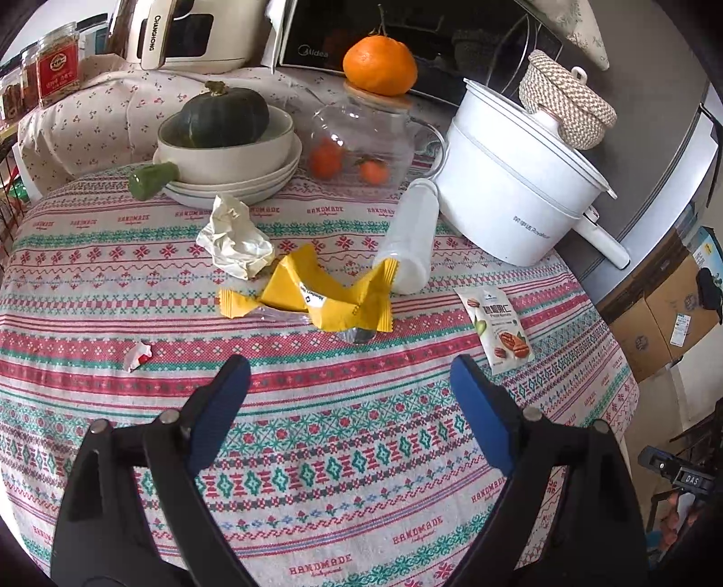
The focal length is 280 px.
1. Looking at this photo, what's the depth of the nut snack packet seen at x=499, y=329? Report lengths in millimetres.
240 mm.
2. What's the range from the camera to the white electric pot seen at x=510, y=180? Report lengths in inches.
9.4 in.
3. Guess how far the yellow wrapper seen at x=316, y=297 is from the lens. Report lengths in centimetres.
16.9 cm.
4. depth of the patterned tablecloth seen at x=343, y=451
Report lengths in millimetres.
158 mm.
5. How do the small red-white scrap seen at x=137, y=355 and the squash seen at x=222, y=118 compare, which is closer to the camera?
The small red-white scrap.
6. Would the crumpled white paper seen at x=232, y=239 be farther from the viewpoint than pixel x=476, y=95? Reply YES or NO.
NO.
